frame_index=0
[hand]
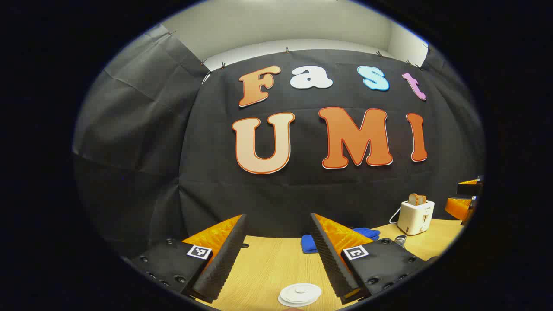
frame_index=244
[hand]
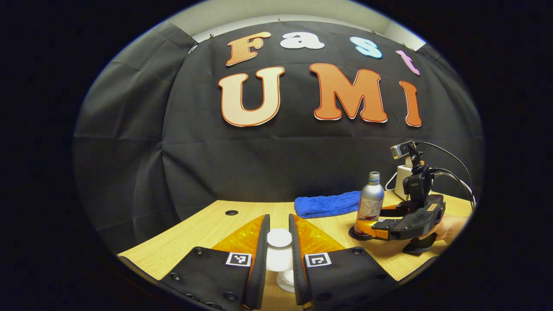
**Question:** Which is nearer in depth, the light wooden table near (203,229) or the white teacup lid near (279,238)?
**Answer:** The white teacup lid.

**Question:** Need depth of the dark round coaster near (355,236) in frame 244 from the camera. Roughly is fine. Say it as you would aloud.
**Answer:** Twenty-eight centimetres.

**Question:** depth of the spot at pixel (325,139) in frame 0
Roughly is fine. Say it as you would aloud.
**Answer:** Fifty-eight centimetres.

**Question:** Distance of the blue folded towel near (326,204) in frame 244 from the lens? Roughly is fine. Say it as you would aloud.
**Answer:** Fifty centimetres.

